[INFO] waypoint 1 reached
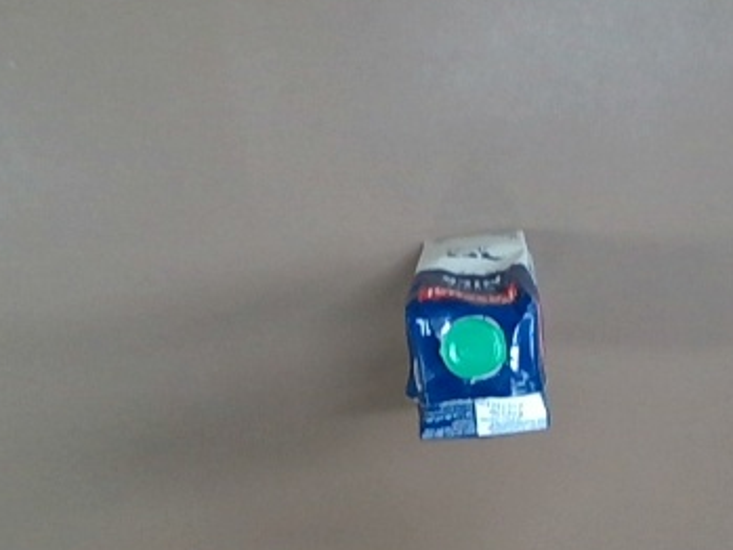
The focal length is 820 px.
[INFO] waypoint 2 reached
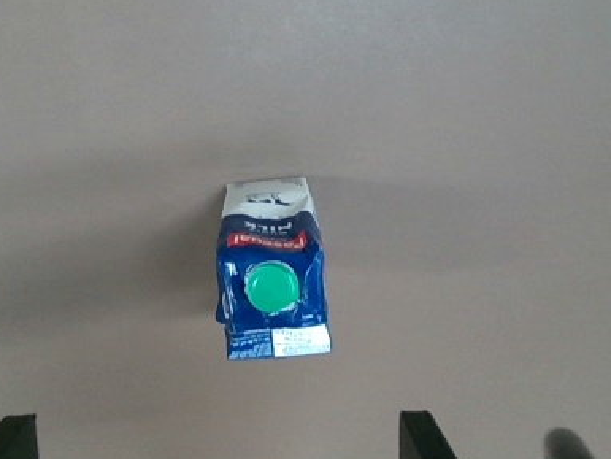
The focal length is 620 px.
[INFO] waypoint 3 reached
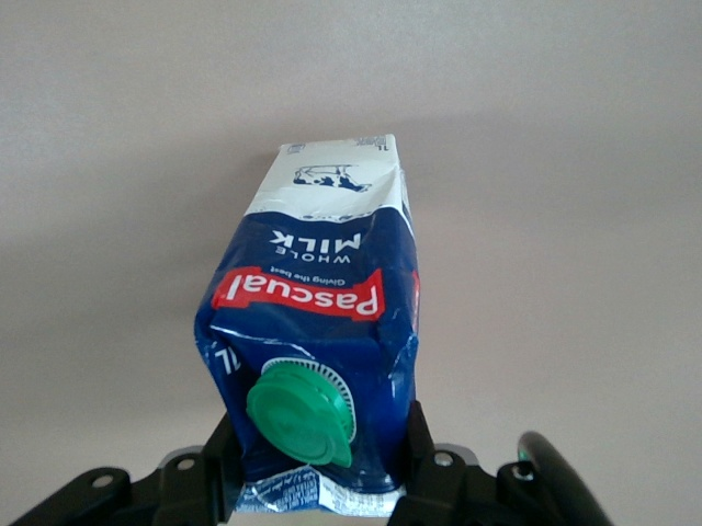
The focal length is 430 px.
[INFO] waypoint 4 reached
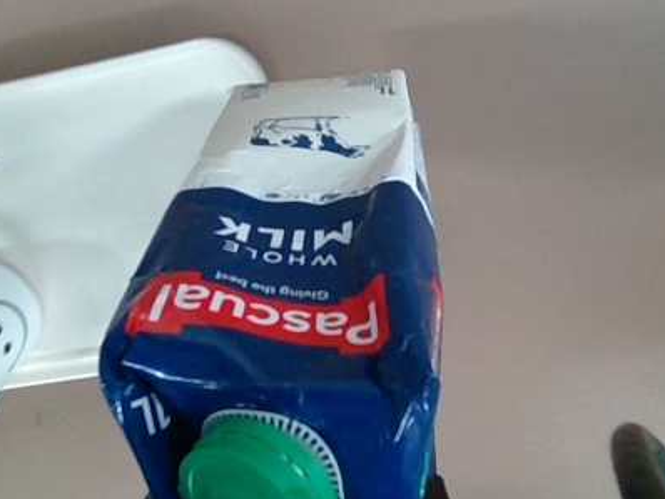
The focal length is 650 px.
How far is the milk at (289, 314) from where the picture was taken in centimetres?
14.0cm.
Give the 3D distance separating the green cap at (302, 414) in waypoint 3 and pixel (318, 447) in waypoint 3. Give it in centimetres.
1.2cm.
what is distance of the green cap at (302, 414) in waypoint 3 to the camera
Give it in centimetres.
11.7cm.
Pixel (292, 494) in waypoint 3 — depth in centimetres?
14.1cm.
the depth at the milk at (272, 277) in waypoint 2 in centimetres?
38.9cm.
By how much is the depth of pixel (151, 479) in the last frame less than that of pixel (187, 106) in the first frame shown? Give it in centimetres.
48.6cm.
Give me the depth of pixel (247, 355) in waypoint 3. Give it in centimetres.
12.4cm.
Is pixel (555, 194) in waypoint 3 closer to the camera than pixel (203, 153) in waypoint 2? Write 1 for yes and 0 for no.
1
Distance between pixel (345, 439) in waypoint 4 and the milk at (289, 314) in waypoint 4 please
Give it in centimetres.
3.2cm.
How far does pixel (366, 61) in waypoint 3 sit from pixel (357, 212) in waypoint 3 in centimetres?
20.8cm.
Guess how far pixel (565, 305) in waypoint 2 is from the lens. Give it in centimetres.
63.3cm.
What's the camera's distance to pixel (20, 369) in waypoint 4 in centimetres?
50.1cm.
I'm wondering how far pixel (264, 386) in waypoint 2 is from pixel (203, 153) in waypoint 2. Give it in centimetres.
24.4cm.
